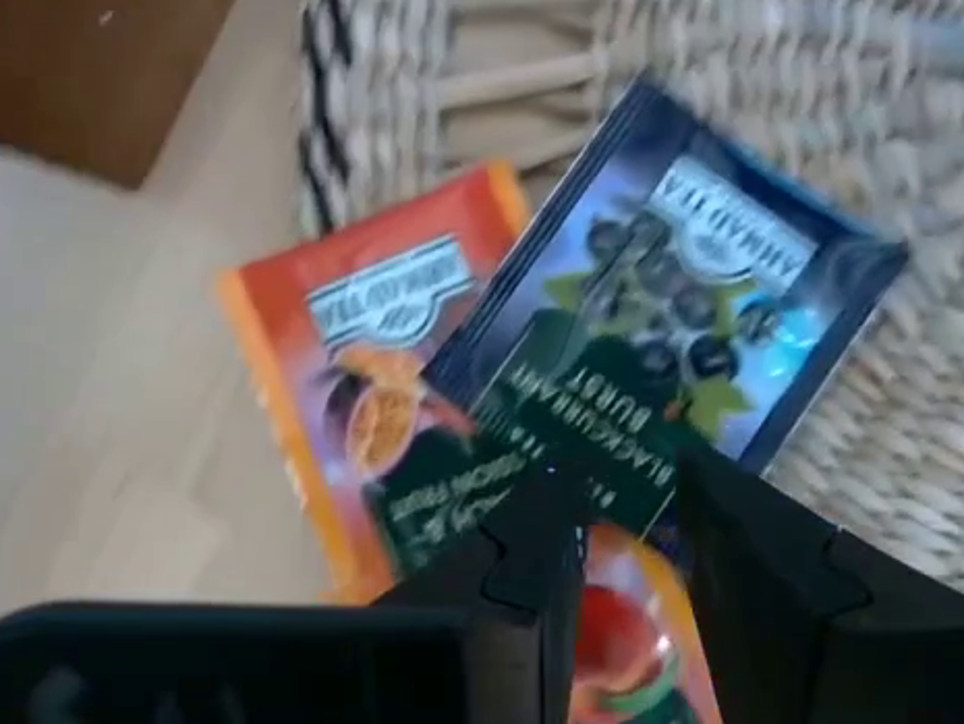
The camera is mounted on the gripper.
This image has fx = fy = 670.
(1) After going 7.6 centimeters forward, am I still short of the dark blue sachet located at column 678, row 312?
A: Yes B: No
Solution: B: No
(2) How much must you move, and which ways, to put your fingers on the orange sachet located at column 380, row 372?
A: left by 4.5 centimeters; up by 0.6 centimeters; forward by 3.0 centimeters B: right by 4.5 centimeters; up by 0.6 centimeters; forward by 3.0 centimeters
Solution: A: left by 4.5 centimeters; up by 0.6 centimeters; forward by 3.0 centimeters
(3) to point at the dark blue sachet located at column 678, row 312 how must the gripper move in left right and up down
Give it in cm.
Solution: Right by 1.5 centimeters; up by 1.8 centimeters.
